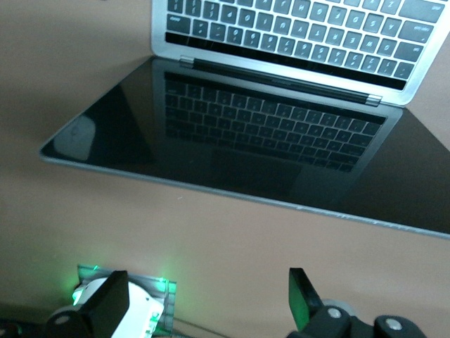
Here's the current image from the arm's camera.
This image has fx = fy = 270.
How far ahead, along the approach direction, is the laptop seen at (366, 52) from the gripper fingers?
(a) 14 centimetres
(b) 9 centimetres
(c) 22 centimetres
a

For alignment with the laptop seen at (366, 52), how should the TCP move sideways and vertically in the tool frame?
(a) left: 16 centimetres, up: 18 centimetres
(b) right: 16 centimetres, up: 18 centimetres
(c) left: 16 centimetres, down: 18 centimetres
(d) right: 16 centimetres, down: 18 centimetres
b

